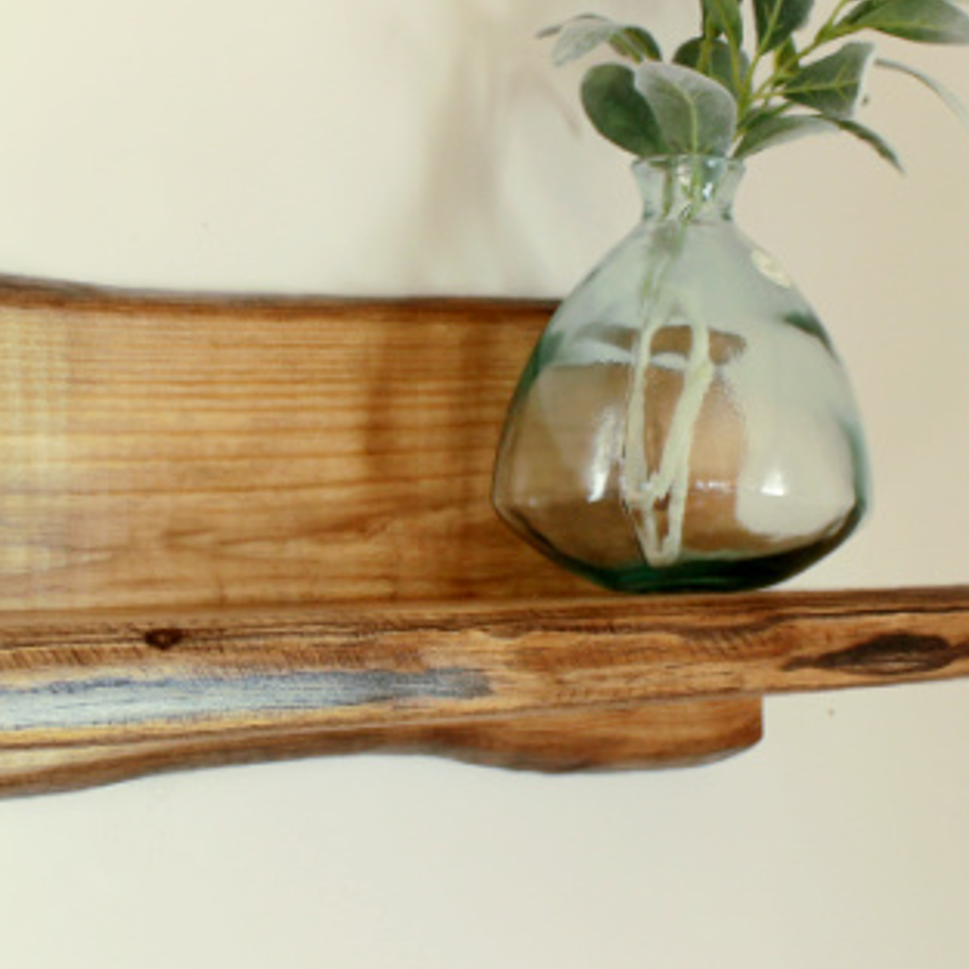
Do you know how wide the glass vase is?
A. 0.08 m
B. 0.14 m
Answer:
B. 0.14 m
